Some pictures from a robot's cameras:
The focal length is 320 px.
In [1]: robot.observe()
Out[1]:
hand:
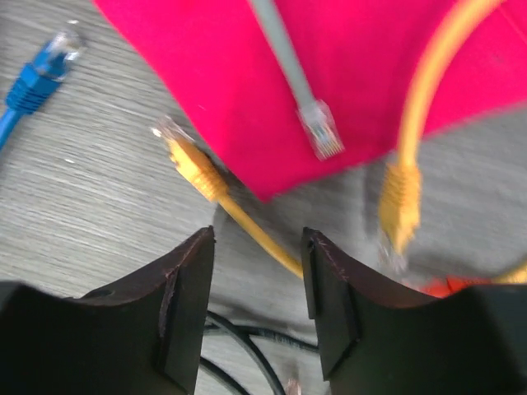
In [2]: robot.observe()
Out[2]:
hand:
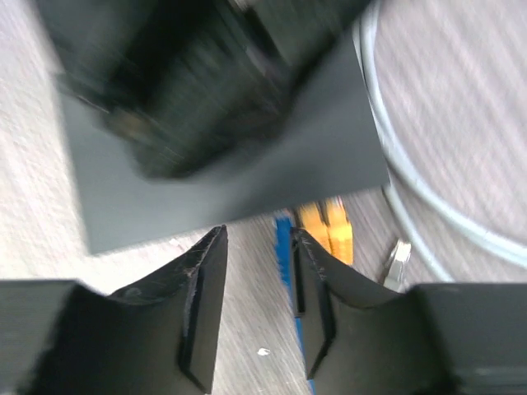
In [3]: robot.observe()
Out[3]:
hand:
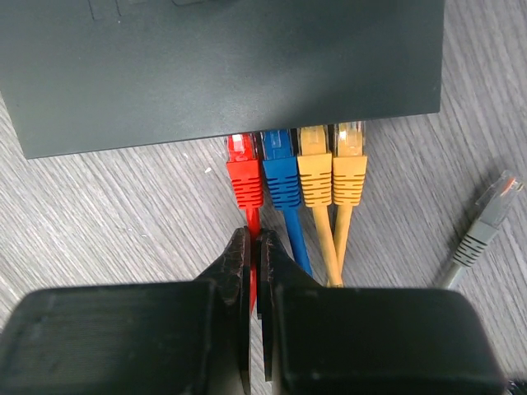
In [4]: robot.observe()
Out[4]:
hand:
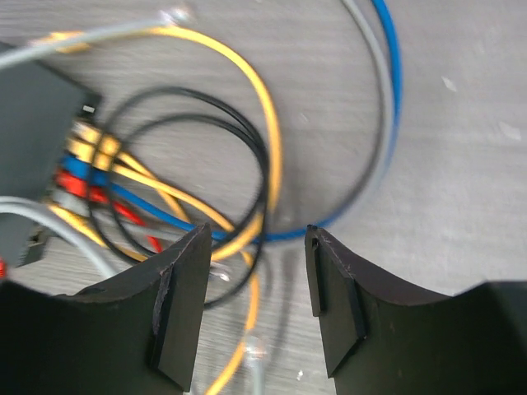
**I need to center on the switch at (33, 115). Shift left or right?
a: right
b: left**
b

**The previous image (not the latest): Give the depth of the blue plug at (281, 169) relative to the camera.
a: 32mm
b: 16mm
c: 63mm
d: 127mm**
d

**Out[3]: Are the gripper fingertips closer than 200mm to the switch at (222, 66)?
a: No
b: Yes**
b

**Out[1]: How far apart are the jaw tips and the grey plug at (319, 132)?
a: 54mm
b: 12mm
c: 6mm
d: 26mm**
a

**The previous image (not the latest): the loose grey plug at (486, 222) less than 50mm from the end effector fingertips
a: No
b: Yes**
a

